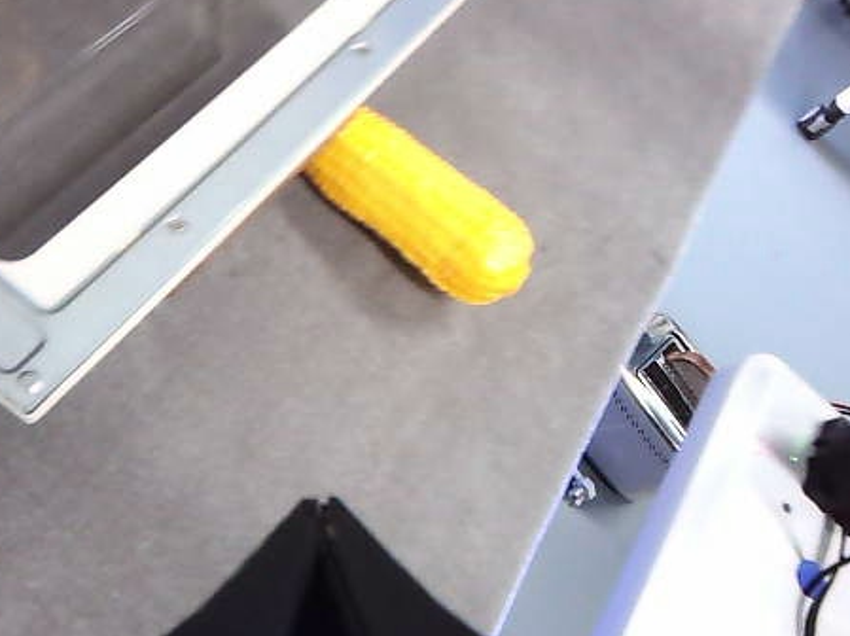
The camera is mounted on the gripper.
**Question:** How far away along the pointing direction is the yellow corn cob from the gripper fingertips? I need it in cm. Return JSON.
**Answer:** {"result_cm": 26.5}

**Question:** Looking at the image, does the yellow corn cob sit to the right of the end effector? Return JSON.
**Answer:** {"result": true}

